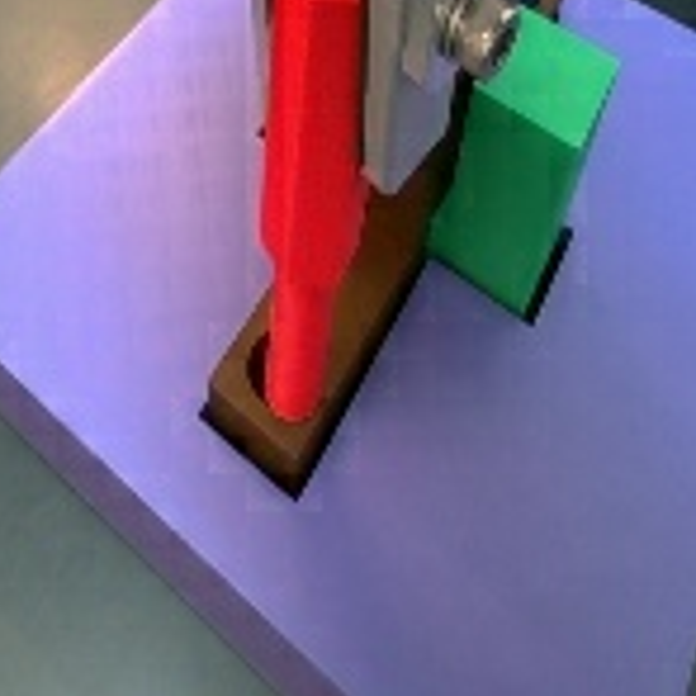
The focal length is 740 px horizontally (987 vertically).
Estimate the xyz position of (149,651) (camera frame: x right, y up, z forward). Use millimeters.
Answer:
(-62, -71, 236)

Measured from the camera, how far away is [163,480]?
0.658 ft

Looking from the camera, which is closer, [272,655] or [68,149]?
[272,655]

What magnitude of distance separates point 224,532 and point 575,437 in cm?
9.9

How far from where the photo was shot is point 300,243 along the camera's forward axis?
0.161 meters

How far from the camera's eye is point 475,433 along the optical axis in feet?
0.697

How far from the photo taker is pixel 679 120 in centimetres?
26.6

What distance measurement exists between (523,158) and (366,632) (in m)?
0.099

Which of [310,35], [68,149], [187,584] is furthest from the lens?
[68,149]

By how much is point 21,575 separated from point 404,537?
13.0 centimetres

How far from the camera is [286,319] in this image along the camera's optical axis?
181 mm

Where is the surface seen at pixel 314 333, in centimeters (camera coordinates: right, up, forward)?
(-0.8, 0.3, 18.5)

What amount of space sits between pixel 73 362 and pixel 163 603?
2.68 inches

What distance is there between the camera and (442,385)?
0.217 m

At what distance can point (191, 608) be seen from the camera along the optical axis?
0.241m

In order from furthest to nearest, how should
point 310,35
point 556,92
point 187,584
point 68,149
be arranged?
1. point 68,149
2. point 187,584
3. point 556,92
4. point 310,35

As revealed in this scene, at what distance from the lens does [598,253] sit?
9.46 inches

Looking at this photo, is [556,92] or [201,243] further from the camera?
[201,243]

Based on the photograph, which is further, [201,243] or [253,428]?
[201,243]

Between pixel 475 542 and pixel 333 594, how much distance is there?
0.127 feet

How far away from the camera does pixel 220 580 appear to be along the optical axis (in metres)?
0.195

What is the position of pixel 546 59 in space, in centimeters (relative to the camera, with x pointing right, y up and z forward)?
(5.3, 5.8, 19.4)

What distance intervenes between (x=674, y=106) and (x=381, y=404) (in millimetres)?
145
